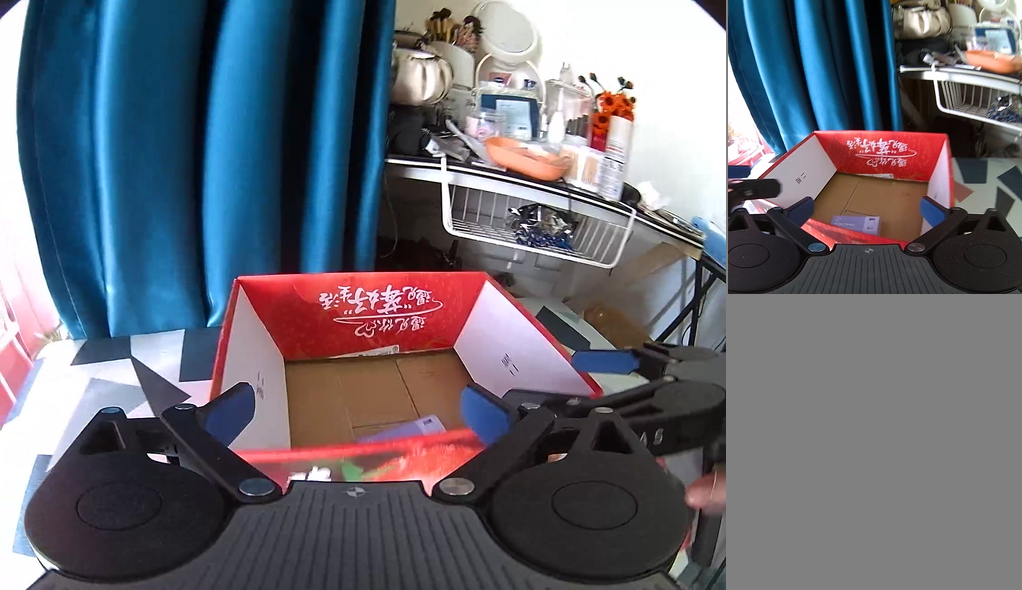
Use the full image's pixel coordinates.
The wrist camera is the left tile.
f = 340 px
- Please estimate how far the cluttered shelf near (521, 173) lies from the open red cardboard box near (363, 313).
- 31.7 centimeters
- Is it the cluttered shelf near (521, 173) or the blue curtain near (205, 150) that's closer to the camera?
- the blue curtain
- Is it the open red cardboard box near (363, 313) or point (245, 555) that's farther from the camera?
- the open red cardboard box near (363, 313)
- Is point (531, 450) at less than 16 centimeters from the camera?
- yes
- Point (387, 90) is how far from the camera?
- 37.3 centimeters
